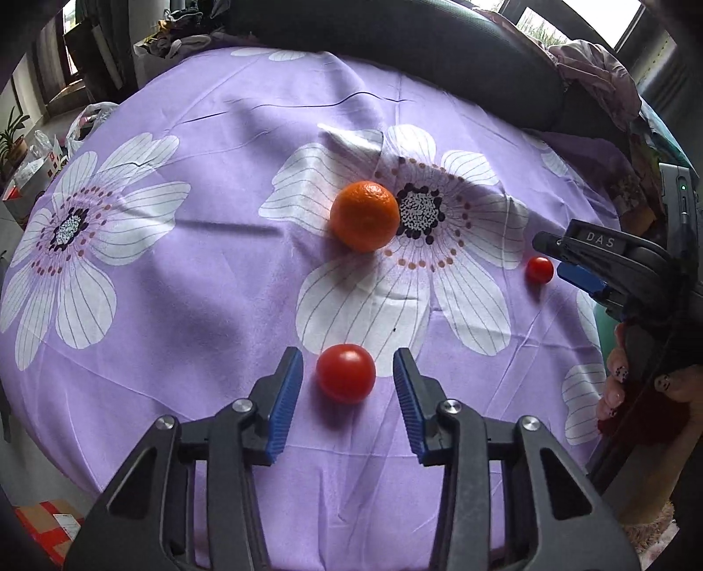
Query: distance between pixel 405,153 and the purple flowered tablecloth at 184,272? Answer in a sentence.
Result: The Euclidean distance from pixel 405,153 to the purple flowered tablecloth at 184,272 measures 0.191 m.
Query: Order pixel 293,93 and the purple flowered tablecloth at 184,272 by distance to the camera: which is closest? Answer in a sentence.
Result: Comparing pixel 293,93 and the purple flowered tablecloth at 184,272, the smaller distance from the camera belongs to the purple flowered tablecloth at 184,272.
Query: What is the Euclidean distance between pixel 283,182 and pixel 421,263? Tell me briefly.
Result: distance from pixel 283,182 to pixel 421,263 is roughly 0.115 m
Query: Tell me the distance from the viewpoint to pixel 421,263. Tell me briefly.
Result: Along the camera's viewing axis, pixel 421,263 is 0.196 m out.
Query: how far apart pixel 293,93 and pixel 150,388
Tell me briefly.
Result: From pixel 293,93 to pixel 150,388 it is 0.332 m.
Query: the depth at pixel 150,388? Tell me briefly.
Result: Pixel 150,388 is at a depth of 0.114 m.
